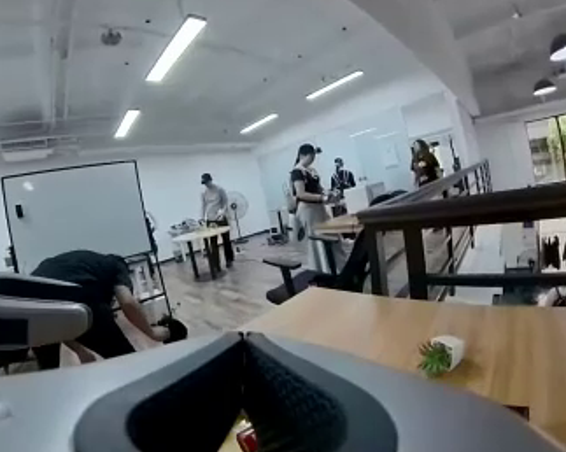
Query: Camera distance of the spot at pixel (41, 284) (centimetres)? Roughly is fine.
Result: Approx. 18 cm.
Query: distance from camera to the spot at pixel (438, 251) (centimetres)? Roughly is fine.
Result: Approx. 167 cm.
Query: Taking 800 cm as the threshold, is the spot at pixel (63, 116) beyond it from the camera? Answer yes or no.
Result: No.
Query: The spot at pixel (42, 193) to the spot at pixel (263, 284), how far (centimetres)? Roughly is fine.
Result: Approx. 281 cm.
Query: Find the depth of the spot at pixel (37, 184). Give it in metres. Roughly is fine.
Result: Approx. 1.69 m.
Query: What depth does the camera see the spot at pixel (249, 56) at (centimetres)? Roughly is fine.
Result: Approx. 418 cm.
